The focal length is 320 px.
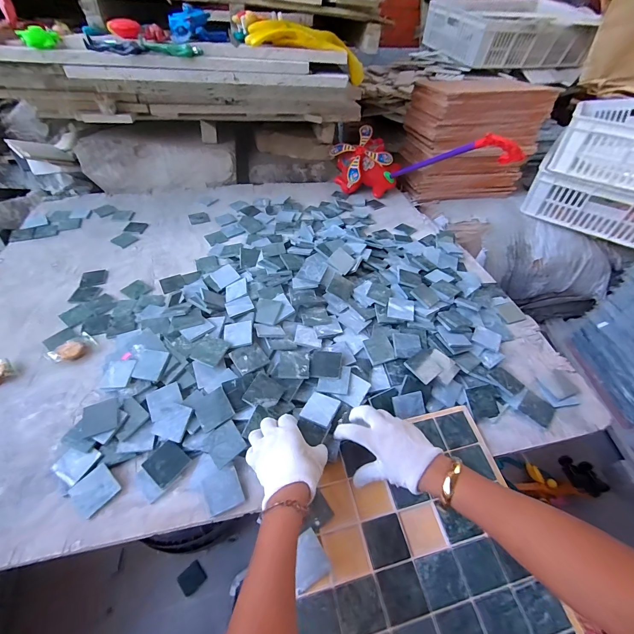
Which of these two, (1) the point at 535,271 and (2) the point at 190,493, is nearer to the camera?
(2) the point at 190,493

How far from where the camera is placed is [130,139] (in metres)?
0.96

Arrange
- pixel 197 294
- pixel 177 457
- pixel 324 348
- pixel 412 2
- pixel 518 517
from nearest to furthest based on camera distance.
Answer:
pixel 518 517 → pixel 177 457 → pixel 324 348 → pixel 197 294 → pixel 412 2

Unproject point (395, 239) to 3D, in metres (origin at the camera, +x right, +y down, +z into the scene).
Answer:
(0.213, -0.208, 0.862)

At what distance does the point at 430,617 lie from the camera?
362 mm

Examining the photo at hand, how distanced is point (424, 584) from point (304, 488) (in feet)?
0.64

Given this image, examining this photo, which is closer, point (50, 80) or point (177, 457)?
point (177, 457)

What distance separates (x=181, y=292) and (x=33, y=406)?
30.9 cm

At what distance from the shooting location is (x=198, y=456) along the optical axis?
477 mm

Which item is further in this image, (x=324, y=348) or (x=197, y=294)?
(x=197, y=294)

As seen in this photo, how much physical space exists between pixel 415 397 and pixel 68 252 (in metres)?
0.89

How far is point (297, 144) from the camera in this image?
3.776 ft

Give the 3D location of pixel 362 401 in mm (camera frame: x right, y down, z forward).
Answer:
(73, 134, 506)

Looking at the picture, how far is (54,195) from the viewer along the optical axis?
1.07 metres

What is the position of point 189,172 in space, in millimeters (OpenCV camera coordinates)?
(-426, -482, 1062)

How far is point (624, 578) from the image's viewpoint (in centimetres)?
27.8

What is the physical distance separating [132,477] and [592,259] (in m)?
1.44

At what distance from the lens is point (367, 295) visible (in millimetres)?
632

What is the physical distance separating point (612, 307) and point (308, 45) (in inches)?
45.56

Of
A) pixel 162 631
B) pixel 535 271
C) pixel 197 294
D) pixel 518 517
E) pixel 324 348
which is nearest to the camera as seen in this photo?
pixel 518 517

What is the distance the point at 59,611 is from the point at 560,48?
96.13 inches

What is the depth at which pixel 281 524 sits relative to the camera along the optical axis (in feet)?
1.05

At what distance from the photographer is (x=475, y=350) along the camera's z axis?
0.59m
